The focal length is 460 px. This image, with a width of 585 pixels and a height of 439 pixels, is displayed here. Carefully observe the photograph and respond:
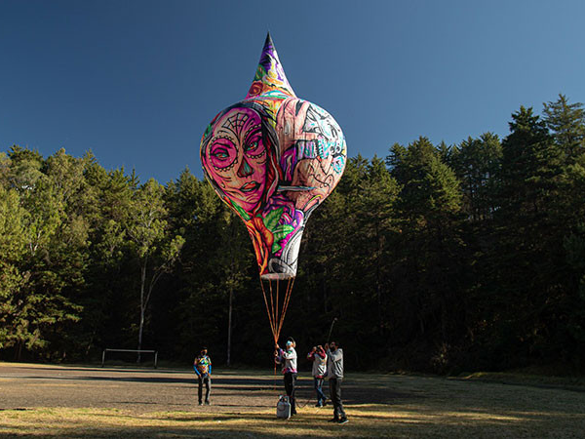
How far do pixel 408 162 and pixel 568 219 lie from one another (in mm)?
23604

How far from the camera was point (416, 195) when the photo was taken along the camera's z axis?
31.4 metres

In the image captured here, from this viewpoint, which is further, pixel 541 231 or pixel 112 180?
pixel 112 180

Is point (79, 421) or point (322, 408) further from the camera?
point (322, 408)

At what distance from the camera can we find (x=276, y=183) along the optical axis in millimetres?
10741

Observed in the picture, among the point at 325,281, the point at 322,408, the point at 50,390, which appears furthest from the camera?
the point at 325,281

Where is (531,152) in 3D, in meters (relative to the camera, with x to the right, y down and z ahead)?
(14.74, -4.14, 29.30)

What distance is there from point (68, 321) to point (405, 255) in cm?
2737

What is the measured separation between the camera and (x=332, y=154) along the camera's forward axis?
1133 cm

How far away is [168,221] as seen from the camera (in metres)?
46.3

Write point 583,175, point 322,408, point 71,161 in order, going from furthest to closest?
point 71,161
point 583,175
point 322,408

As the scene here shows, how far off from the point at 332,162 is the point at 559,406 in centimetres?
821

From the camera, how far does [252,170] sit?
1069cm

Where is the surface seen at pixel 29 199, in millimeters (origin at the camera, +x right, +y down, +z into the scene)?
(-23320, -1780, 38943)

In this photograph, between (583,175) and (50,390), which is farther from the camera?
(583,175)

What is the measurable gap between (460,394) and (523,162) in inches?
782

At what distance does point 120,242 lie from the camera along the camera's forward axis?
128ft

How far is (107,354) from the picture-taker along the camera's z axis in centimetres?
3897

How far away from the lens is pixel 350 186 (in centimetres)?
4234

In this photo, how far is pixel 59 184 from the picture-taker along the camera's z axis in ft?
139

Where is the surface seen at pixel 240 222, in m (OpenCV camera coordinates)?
(-4.50, 0.29, 38.81)

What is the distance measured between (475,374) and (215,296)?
2075cm

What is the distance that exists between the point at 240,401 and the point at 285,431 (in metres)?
4.88
